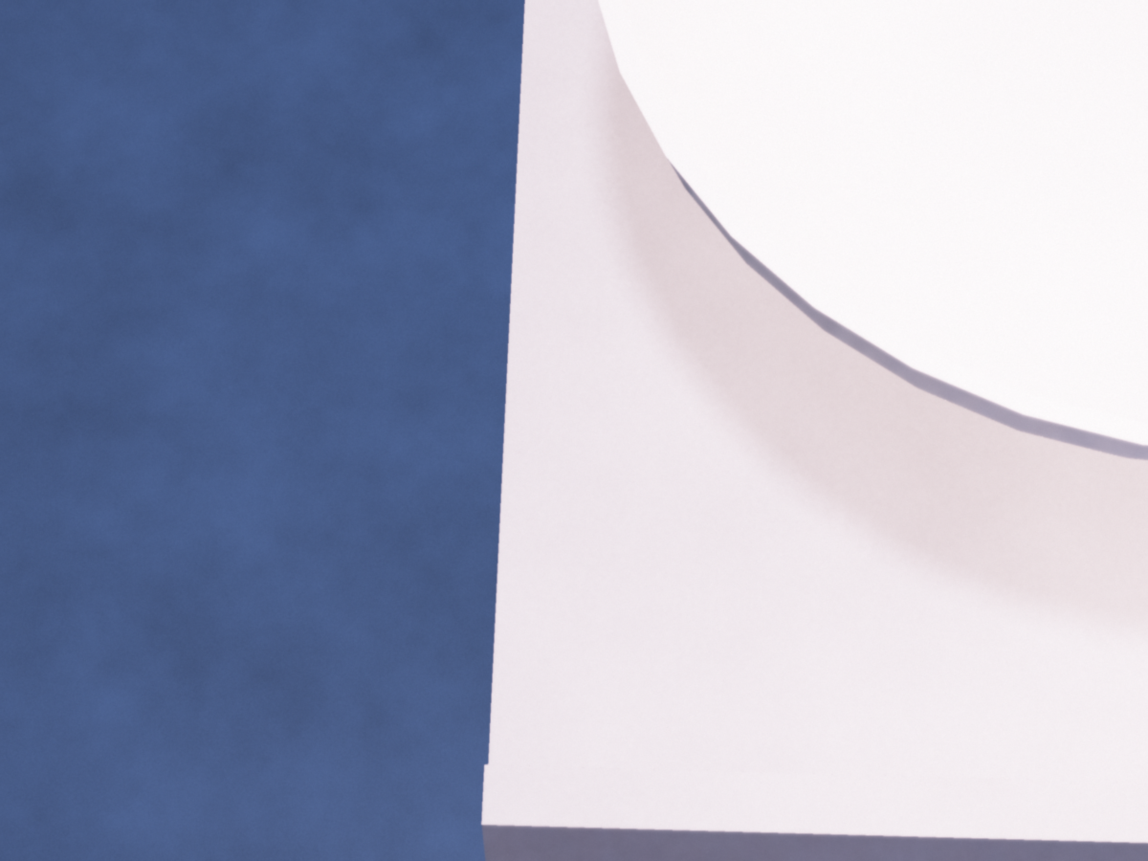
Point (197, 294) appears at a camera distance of one thousand thirty-two millimetres.
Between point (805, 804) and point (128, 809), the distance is six hundred thirty-three millimetres.
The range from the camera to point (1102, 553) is three hundred fifty millimetres.
